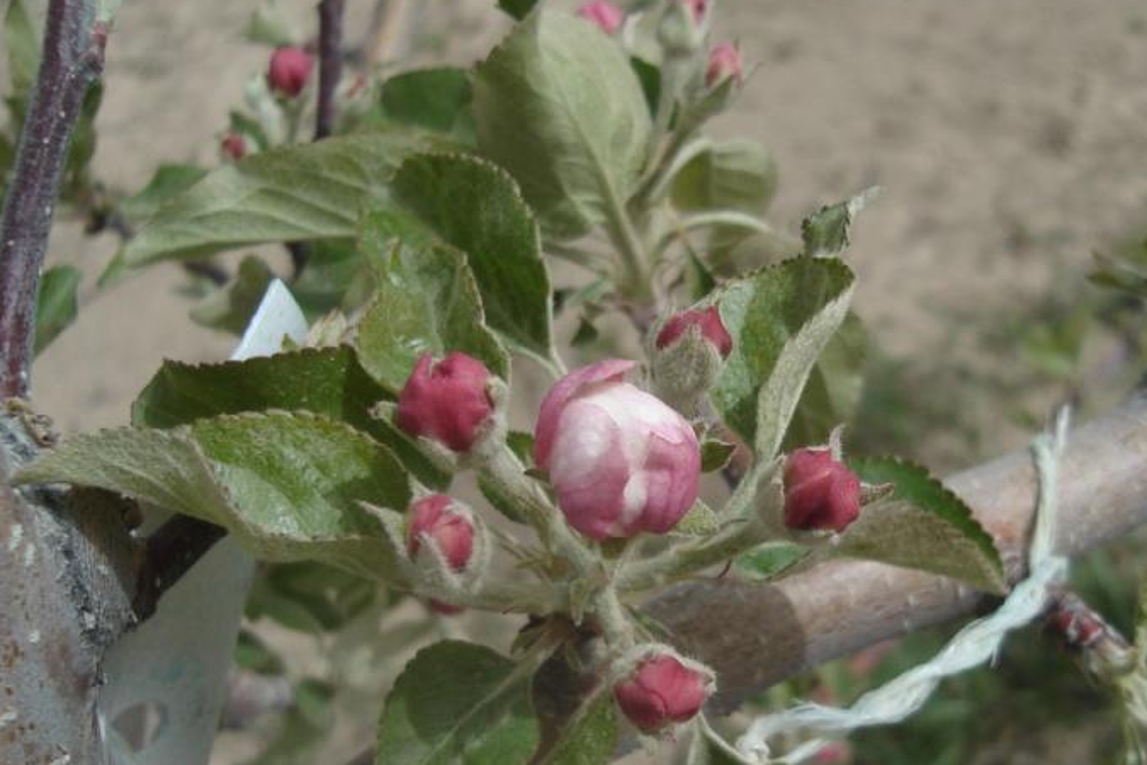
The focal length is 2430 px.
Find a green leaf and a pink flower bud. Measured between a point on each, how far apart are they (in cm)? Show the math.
Green leaf: at (252, 483), depth ≈ 28.7 cm
Pink flower bud: at (615, 454), depth ≈ 27.8 cm
Gap in the image plane ≈ 4.3 cm
Depth gap = 28.7 - 27.8 = 0.9 cm
Straight-line distance = sqrt(gap in the image plane^2 + depth gap^2) = sqrt(4.3^2 + 0.9^2) = 4.4 cm
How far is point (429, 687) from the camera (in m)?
0.313
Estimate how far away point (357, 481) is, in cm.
29.4
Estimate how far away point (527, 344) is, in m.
0.338
